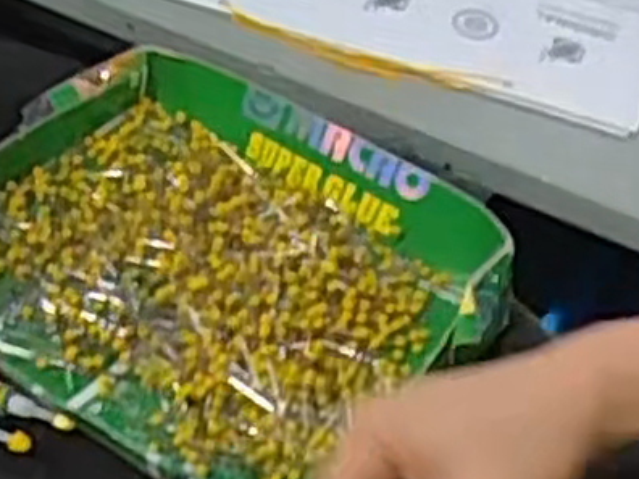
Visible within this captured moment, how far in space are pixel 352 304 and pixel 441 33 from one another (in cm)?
22.8

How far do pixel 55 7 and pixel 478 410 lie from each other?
47.2 cm

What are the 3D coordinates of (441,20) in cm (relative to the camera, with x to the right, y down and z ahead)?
(7.5, -13.6, 74.5)

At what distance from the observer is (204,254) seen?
0.600 meters

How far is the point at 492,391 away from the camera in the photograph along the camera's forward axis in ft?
1.332

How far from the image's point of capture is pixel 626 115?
69.8cm

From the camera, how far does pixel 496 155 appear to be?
2.210ft

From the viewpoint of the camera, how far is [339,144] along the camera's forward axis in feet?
2.082

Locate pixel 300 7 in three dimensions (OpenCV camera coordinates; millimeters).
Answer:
(-12, -145, 750)

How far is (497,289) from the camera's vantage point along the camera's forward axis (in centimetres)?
56.8

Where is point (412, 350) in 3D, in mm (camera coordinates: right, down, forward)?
(45, 54, 577)

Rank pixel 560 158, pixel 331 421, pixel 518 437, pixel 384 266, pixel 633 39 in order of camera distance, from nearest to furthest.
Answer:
pixel 518 437, pixel 331 421, pixel 384 266, pixel 560 158, pixel 633 39

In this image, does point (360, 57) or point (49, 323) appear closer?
point (49, 323)

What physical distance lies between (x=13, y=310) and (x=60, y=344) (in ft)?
0.101

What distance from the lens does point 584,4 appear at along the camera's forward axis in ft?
2.535

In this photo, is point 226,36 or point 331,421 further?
point 226,36

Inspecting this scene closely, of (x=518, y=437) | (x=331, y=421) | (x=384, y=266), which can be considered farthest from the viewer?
(x=384, y=266)

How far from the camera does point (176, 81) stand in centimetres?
66.8

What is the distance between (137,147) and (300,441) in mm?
213

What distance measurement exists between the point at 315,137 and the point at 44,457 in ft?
0.730

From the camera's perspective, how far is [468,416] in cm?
40.1

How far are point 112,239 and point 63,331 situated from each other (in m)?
0.060
